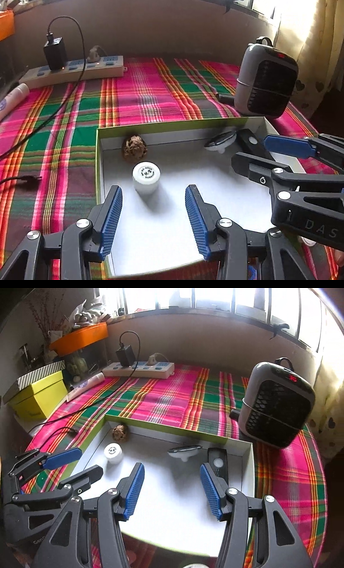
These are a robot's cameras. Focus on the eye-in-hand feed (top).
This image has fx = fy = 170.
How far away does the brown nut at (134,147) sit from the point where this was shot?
17.4 centimeters
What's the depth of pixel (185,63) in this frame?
45.0 centimeters
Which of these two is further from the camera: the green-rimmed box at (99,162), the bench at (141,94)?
the bench
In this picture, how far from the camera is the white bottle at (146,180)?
15.7 centimeters
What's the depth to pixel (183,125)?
20.7 centimeters
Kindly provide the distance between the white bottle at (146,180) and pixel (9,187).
17.2 centimeters
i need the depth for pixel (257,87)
25.2 centimeters
